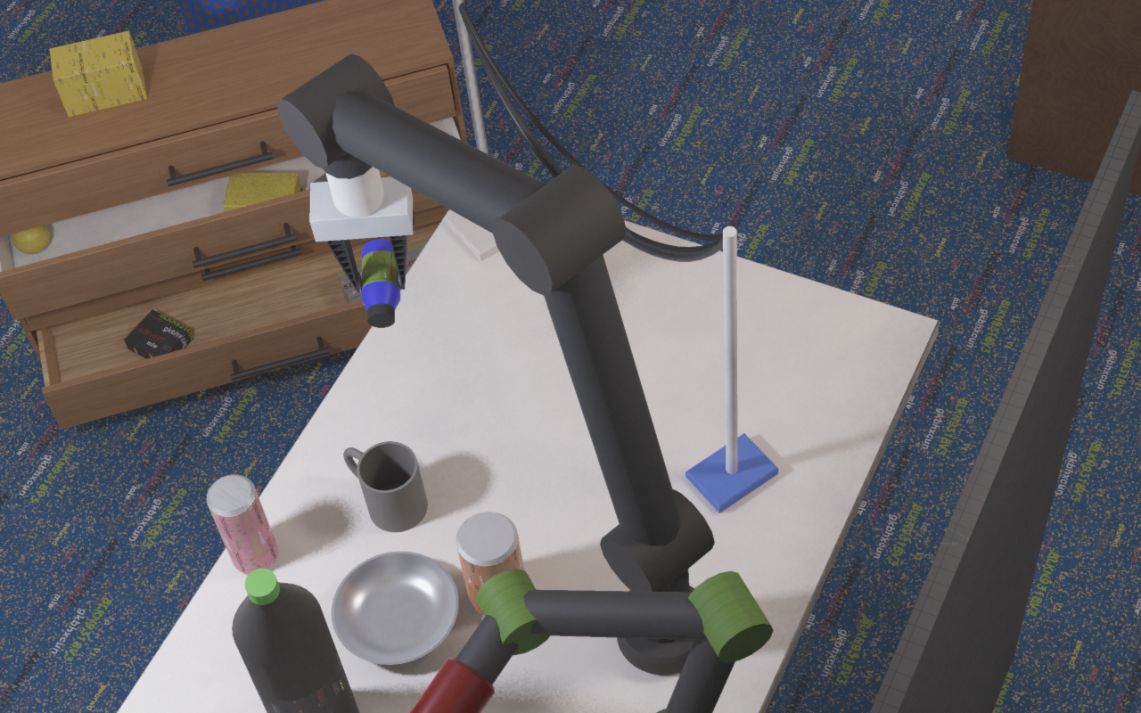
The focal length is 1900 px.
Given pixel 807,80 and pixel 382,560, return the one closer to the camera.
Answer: pixel 382,560
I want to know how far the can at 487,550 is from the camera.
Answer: about 1.99m
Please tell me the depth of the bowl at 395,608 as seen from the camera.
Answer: about 2.09m
